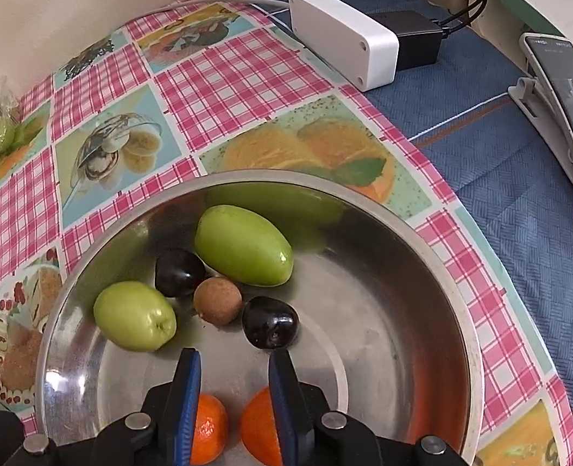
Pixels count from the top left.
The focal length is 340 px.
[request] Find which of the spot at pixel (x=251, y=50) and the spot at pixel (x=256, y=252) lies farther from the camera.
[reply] the spot at pixel (x=251, y=50)
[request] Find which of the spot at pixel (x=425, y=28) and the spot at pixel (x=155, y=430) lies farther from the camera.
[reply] the spot at pixel (x=425, y=28)
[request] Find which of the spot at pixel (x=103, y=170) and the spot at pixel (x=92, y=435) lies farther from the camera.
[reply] the spot at pixel (x=103, y=170)
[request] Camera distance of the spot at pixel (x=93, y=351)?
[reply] 0.166 meters
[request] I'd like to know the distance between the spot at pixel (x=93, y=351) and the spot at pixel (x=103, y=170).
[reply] 0.148 meters
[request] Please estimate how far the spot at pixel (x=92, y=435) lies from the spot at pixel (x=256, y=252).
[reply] 0.146 meters
